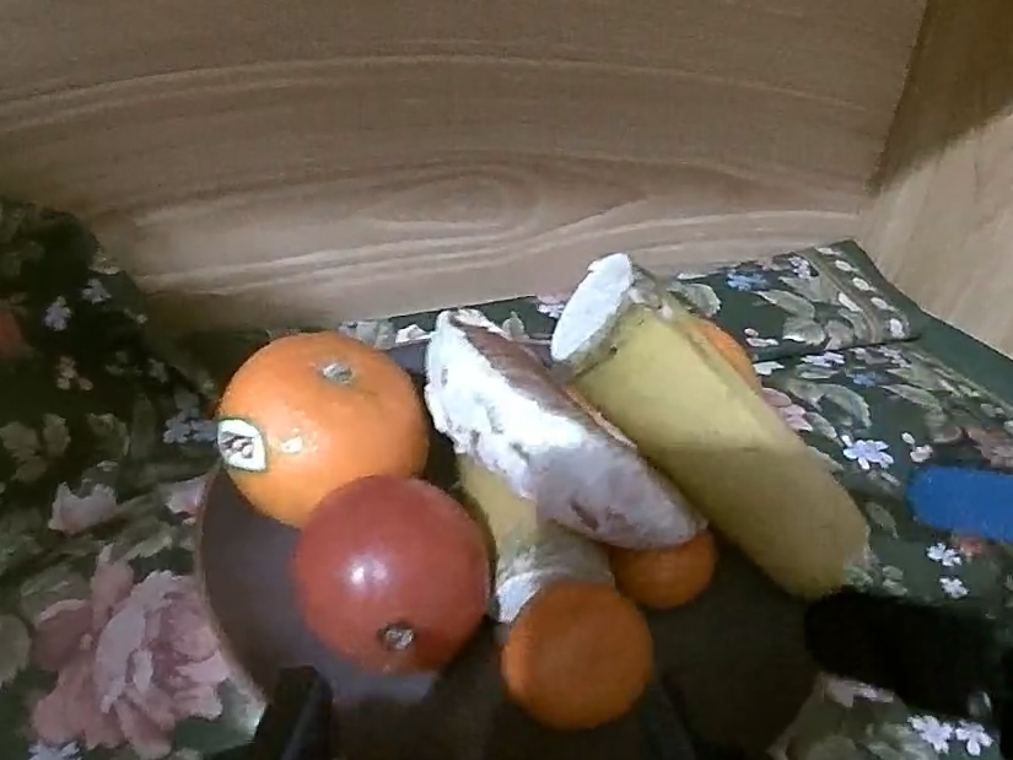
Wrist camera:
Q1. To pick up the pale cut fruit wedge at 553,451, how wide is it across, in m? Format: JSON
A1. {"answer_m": 0.028}

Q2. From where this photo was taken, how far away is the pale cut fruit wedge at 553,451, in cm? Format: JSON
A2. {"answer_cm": 18.7}

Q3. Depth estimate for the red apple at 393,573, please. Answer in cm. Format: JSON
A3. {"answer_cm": 17.0}

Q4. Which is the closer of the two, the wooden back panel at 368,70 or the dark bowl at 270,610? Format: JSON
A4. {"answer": "dark bowl"}

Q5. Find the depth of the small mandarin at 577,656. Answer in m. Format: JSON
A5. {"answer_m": 0.174}

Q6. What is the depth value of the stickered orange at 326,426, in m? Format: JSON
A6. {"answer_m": 0.198}

